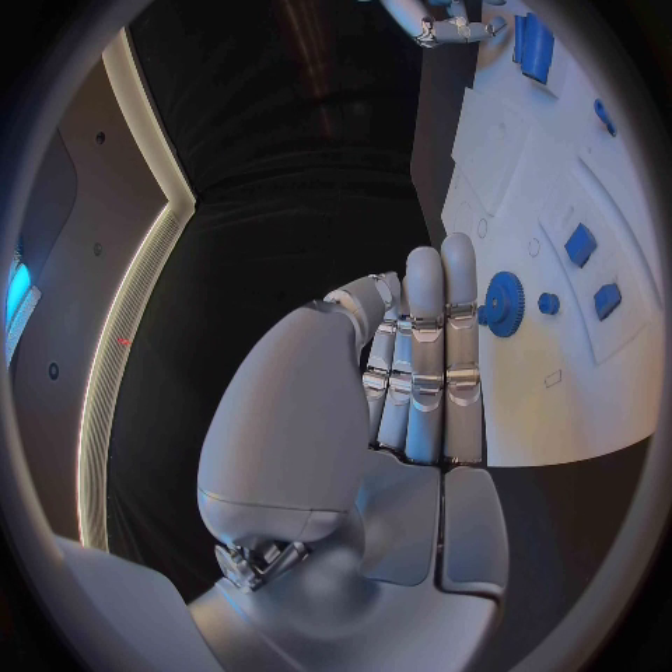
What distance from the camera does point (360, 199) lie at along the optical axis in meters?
0.960

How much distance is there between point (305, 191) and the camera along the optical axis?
102.6 centimetres

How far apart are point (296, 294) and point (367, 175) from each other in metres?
0.790

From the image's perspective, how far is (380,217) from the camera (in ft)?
2.969

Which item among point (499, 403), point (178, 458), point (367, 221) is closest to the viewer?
point (499, 403)

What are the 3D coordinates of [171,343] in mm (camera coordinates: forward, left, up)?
(764, 870, -30)

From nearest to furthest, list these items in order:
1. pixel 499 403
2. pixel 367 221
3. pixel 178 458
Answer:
pixel 499 403
pixel 178 458
pixel 367 221

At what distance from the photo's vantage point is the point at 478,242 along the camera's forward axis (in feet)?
0.712

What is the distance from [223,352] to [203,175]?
1411 mm

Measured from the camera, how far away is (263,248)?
0.899 m

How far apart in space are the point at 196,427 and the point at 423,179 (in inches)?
42.54

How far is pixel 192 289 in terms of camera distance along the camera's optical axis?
0.863 meters

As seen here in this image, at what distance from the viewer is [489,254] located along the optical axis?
19.2 cm

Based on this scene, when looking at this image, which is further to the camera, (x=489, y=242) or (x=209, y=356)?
(x=209, y=356)

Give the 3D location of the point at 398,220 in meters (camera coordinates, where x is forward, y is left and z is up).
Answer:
(0.893, -0.311, 0.484)

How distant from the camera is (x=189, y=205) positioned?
1.155m

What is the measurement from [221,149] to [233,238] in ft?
2.543

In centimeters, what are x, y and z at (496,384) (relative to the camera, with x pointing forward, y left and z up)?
(18.5, -19.6, -4.8)

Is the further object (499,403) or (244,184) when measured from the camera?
(244,184)

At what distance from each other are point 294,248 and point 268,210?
354mm

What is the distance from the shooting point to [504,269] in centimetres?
16.4

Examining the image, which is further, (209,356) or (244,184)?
(244,184)

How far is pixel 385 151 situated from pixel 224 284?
3.655 feet
